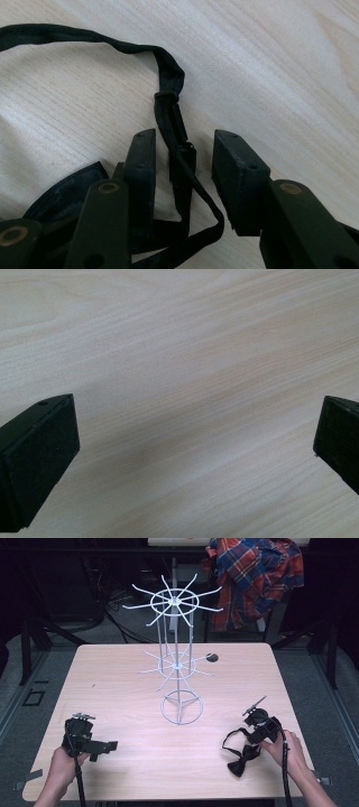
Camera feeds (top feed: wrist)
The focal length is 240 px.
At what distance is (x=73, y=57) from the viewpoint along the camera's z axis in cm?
10.5

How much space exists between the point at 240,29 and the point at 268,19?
0.047ft

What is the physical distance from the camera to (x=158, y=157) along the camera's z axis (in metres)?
0.115

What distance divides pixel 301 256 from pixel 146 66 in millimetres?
90

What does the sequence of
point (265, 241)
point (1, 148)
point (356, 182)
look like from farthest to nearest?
point (356, 182) > point (1, 148) > point (265, 241)

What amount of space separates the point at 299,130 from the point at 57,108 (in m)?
0.116

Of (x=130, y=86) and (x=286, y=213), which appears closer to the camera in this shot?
(x=286, y=213)

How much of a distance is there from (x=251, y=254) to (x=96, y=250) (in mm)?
101

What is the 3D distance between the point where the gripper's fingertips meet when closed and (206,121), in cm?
1.7

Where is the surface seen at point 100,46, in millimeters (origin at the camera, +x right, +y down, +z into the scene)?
(-35, -39, 106)

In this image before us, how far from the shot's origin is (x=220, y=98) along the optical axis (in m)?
0.117

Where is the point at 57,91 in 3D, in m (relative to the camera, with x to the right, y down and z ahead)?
(-0.054, -0.019, 0.105)

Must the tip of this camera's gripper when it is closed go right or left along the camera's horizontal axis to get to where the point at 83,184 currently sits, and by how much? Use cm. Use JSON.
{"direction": "left", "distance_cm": 3.8}

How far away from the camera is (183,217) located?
0.117 meters

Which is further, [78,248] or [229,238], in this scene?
[229,238]

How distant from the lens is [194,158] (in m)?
0.105

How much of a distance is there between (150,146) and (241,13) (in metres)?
0.078

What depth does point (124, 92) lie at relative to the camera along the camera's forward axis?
0.110 m

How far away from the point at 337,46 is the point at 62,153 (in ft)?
0.461

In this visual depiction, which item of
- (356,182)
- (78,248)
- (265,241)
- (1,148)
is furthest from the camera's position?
(356,182)

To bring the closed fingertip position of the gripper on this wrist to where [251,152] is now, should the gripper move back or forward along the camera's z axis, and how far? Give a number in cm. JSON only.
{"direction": "back", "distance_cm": 3.2}

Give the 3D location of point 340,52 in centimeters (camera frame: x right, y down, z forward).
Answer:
(7.8, -4.0, 12.3)

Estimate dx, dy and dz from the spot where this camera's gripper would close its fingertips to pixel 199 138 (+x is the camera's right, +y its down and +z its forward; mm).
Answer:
(8, -5, 4)

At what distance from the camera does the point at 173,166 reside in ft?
0.367

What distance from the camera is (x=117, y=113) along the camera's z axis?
11.0cm

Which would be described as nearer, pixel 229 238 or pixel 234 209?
pixel 234 209

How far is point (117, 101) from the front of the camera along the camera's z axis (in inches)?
4.32
